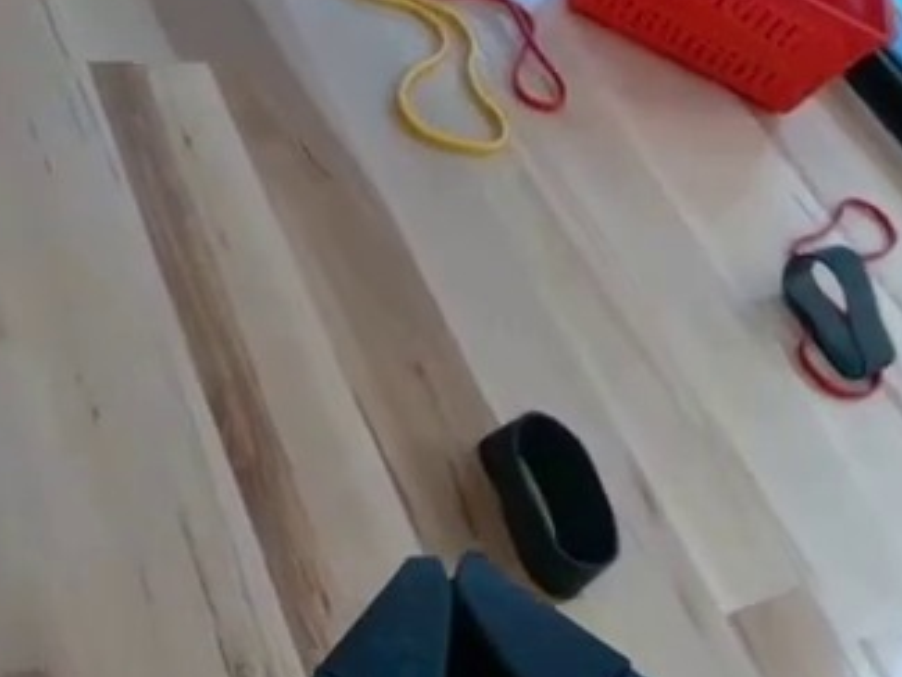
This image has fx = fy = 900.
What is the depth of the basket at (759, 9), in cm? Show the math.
Real size ≈ 12.8 cm
Opposite edges: (603, 24), (892, 24)
Apparent size = 892 - 603 = 289 px
Distance from the camera = focal length * real size / apparent size = 900 * 12.8 / 289 = 39.9 cm
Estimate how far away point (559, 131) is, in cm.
37.9
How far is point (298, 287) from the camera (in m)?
0.288
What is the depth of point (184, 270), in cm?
27.7
